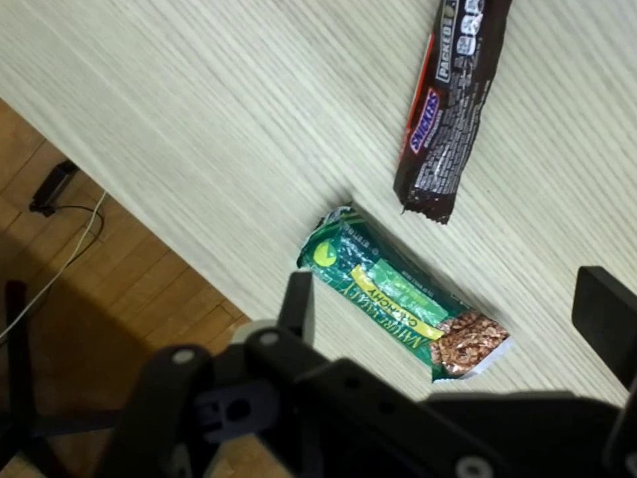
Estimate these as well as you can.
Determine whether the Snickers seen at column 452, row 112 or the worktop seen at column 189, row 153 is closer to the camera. The Snickers, by the look of it.
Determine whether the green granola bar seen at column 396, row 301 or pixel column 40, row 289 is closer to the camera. The green granola bar seen at column 396, row 301, by the look of it.
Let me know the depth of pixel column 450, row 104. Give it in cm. Maybe 22.5 centimeters.
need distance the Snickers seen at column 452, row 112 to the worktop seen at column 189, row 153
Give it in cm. Roughly 14.8 centimeters.
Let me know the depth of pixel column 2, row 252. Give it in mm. Pixel column 2, row 252 sits about 1230 millimeters away.
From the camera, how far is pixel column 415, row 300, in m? 0.273 meters, roughly.
